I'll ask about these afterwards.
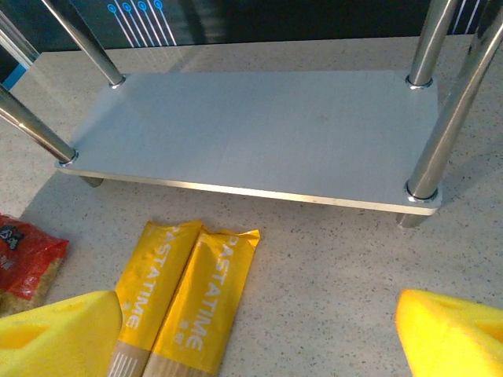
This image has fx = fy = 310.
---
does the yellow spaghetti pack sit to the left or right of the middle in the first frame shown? left
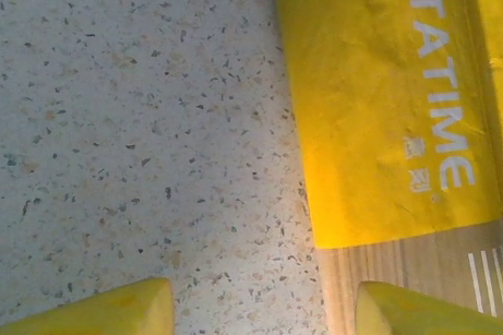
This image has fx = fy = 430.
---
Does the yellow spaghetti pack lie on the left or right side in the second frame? right
